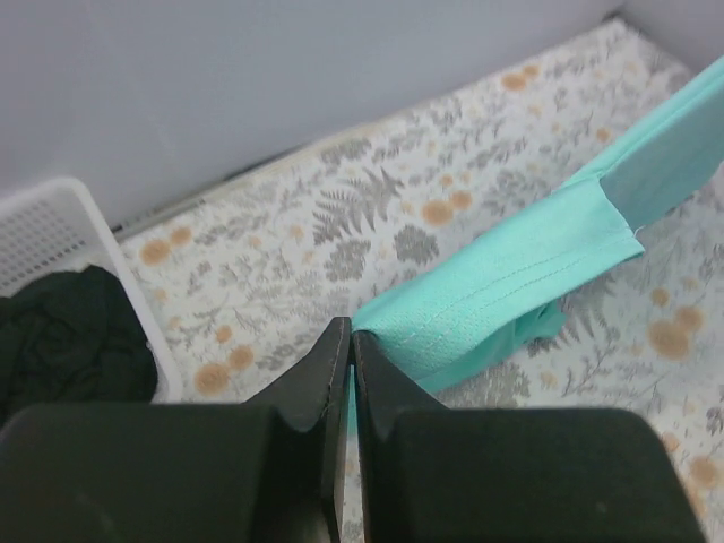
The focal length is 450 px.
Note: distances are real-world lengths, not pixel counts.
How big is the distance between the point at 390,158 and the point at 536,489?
2.140 ft

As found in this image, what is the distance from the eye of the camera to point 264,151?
0.662 m

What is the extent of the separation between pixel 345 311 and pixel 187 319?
0.651ft

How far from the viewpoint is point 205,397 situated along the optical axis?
0.507m

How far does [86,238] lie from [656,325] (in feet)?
2.370

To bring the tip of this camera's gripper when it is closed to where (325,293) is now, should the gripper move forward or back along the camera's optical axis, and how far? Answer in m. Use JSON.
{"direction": "forward", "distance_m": 0.410}

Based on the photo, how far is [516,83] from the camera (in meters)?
0.711

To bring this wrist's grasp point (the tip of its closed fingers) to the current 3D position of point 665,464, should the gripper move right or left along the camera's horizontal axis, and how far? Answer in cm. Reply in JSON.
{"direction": "right", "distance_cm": 2.4}

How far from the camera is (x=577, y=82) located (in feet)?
2.318

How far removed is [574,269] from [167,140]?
0.560 meters

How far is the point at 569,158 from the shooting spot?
63.6 centimetres

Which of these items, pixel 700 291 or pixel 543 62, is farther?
pixel 543 62

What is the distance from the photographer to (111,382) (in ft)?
1.634

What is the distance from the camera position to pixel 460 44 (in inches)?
26.58

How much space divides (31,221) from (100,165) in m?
0.105

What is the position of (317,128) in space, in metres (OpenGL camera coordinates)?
(-0.055, 0.225, -0.676)

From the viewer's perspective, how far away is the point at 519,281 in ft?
0.458

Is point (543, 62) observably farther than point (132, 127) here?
Yes

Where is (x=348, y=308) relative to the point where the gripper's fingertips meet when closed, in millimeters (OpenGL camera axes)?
(-4, -22, -399)

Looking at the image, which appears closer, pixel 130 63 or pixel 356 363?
pixel 356 363

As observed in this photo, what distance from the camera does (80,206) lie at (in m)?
0.534

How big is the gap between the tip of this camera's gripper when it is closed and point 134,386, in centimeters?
43.7

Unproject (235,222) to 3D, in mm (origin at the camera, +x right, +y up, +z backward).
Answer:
(-163, 74, -616)

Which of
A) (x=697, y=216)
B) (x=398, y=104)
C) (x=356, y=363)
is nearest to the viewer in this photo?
(x=356, y=363)

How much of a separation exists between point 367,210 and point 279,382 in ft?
1.758

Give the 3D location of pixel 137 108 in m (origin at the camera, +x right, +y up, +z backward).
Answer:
(-0.254, 0.197, -0.518)

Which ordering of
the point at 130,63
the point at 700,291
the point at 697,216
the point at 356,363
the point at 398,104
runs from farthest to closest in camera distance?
the point at 398,104 > the point at 697,216 > the point at 700,291 > the point at 130,63 > the point at 356,363
